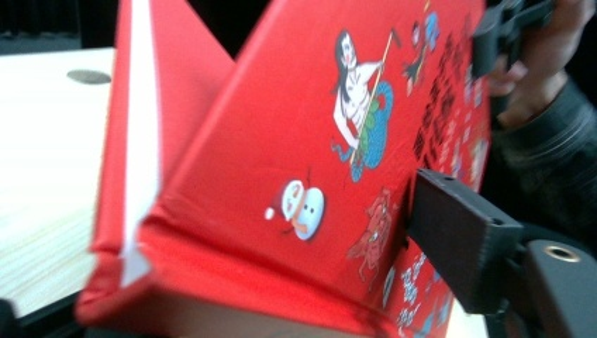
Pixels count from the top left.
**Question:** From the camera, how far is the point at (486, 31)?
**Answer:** Roughly 14.7 cm

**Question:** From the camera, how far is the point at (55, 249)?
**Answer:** Roughly 19.5 cm

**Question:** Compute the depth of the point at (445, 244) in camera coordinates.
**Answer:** Roughly 8.1 cm

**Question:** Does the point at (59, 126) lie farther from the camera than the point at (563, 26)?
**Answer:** Yep

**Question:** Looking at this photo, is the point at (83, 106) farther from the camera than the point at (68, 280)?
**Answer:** Yep

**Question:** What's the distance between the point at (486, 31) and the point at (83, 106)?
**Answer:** Roughly 38.5 cm

